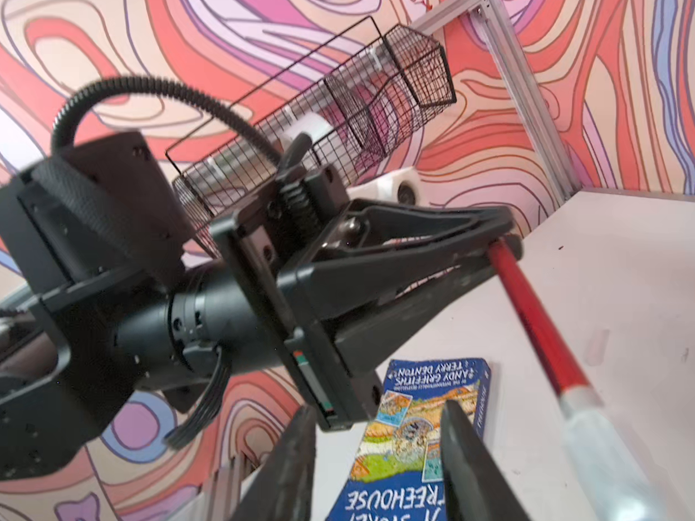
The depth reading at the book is 35.1 centimeters.
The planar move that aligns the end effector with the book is 0.7 centimeters right and 30.2 centimeters down.
